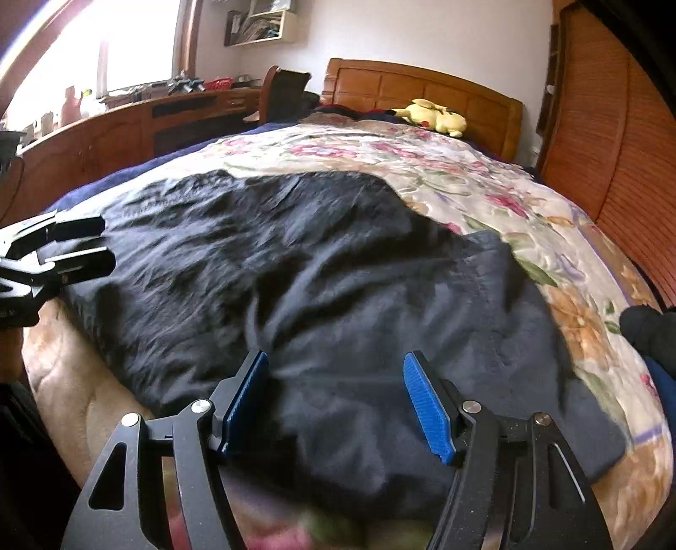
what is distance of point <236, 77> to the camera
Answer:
156 centimetres.
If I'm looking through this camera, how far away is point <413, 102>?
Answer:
143 centimetres.
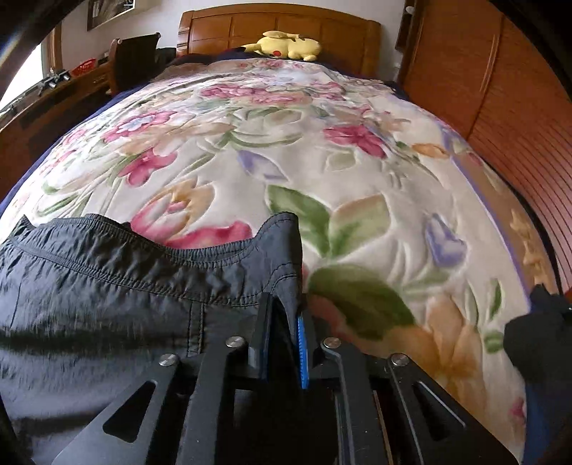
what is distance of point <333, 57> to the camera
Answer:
107 centimetres.
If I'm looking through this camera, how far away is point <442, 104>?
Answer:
65 centimetres.
